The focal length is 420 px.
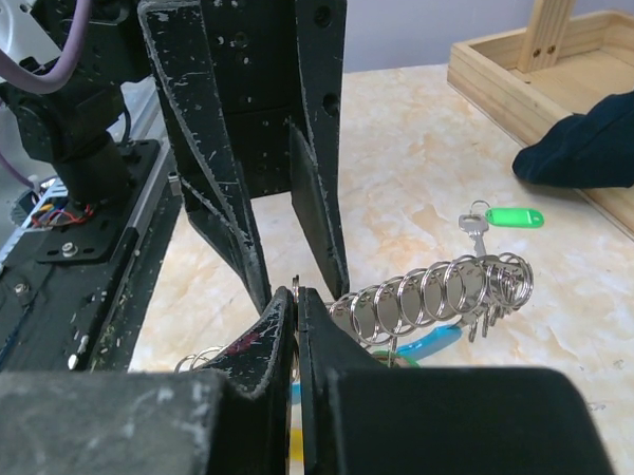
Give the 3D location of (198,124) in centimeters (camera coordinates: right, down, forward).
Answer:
(-4.4, -4.2, 15.4)

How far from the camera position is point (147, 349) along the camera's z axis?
1.014 feet

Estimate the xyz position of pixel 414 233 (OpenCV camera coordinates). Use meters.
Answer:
(0.086, -0.003, 0.368)

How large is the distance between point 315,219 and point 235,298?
0.601 ft

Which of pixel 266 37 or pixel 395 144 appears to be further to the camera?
pixel 395 144

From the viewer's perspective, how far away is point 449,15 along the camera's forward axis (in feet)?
2.003

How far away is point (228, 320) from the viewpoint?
32.1cm

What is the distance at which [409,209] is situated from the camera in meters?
0.391

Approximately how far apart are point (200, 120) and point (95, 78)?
166 mm

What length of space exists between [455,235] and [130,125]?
41.4 centimetres

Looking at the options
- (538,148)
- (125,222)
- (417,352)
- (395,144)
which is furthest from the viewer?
(395,144)

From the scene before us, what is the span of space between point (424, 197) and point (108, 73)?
0.929 ft

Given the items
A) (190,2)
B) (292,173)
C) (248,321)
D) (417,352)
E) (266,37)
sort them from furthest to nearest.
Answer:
(248,321), (417,352), (292,173), (266,37), (190,2)

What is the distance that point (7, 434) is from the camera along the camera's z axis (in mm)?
30

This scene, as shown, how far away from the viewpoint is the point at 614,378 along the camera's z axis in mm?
262

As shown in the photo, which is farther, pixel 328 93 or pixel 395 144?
pixel 395 144

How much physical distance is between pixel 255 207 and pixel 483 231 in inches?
8.48

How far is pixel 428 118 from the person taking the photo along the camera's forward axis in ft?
1.646

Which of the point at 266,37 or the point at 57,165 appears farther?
the point at 57,165

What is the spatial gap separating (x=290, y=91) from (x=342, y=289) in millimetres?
89

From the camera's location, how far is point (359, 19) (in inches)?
24.25

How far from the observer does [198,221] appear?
203mm

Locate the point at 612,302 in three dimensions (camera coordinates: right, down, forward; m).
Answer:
(0.216, 0.047, 0.301)
